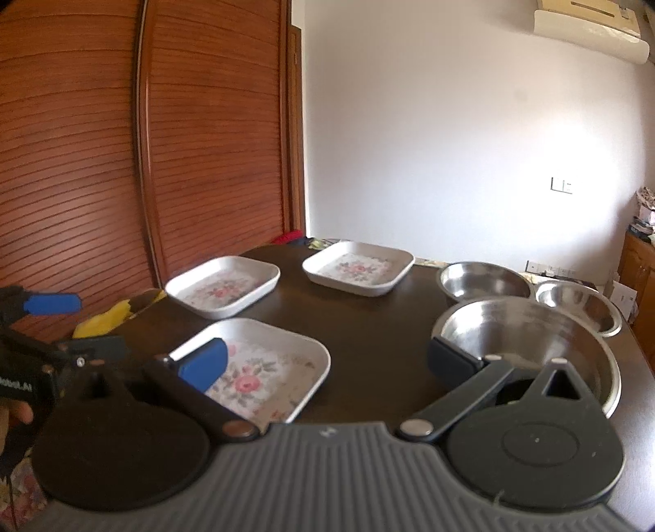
further back: the surface at (285, 49) or the surface at (314, 98):
The surface at (314, 98)
the surface at (204, 240) camera range:
980 mm
d(the surface at (204, 240), the surface at (401, 226)):
1559 mm
depth excess of the surface at (401, 226) over the surface at (115, 298):
1477 mm
depth of the surface at (90, 207):
593 mm
depth reading for the surface at (400, 98):
1851 mm
